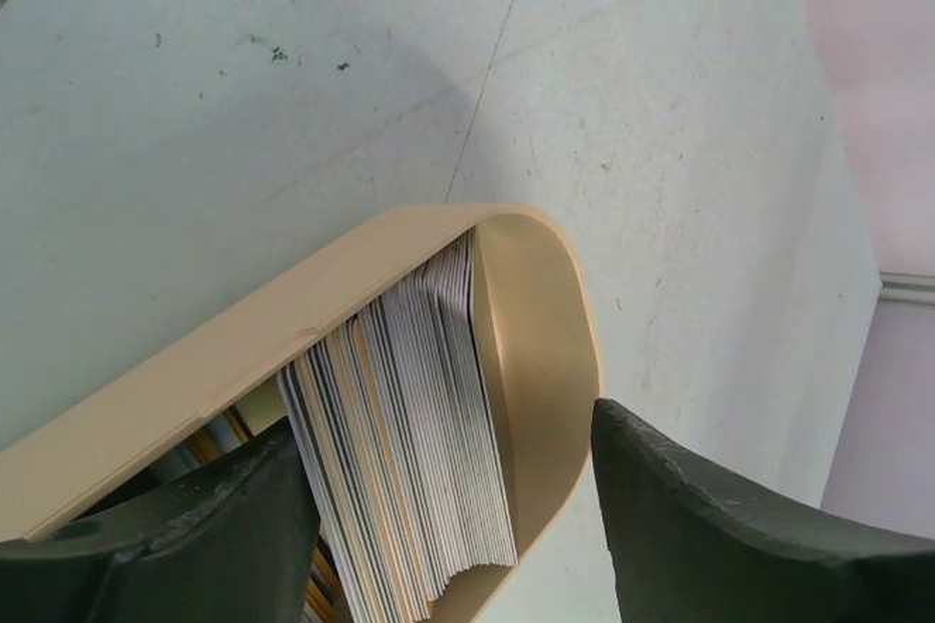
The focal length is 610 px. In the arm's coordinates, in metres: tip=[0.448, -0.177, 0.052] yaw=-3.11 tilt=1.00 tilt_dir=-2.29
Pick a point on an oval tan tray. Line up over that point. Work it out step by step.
Oval tan tray: pixel (30, 489)
Spot straight below the gripper: (436, 404)
Gap right in the picture ≈ -0.085 m
Gap up in the picture ≈ 0.005 m (measured parallel to the ground, though from here the point appears below the landing spot)
Picture right, in the arm's axes = (cos(yaw), sin(yaw)) = (cos(-3.11), sin(-3.11)) = (-1.000, -0.032)
Picture up, in the arm's axes = (-sin(yaw), cos(yaw)) = (0.032, -1.000)
Move = gap right × picture right + gap up × picture up = -0.085 × (-1.000, -0.032) + 0.005 × (0.032, -1.000) = (0.085, -0.002) m
New position = tip + move = (0.448, -0.177) + (0.085, -0.002) = (0.533, -0.179) m
Length of the move = √(0.085² + (-0.002)²) = 0.085 m
Lined up before the move (within 0.02 m)? 0.085 ≥ 0.02, so no
